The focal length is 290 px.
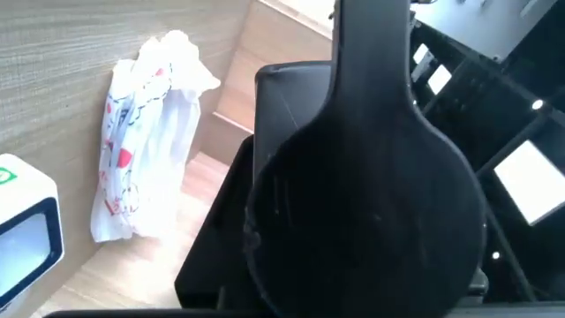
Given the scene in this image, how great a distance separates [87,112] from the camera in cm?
34.6

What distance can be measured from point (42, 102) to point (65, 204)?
17.7 centimetres

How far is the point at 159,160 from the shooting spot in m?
0.549

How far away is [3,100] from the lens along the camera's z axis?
9.58 inches

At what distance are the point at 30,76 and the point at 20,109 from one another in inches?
1.27

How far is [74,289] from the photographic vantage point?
0.485 m

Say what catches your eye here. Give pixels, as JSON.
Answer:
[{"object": "bag", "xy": [146, 149]}, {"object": "pack", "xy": [282, 97]}]

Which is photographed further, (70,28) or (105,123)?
(105,123)

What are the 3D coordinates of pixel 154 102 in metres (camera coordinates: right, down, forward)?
(-0.158, -0.069, 0.356)

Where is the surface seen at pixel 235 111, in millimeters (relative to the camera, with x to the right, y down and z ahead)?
(-135, -131, 826)

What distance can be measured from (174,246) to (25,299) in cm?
25.2

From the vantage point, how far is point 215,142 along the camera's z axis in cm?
86.9

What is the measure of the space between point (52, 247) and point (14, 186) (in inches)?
3.40

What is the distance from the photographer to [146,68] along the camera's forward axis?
36.1cm

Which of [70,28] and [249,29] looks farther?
[249,29]

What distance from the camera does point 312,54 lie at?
2.334 feet

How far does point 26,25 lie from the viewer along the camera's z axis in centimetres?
23.1

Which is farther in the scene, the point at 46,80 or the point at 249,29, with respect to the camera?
the point at 249,29
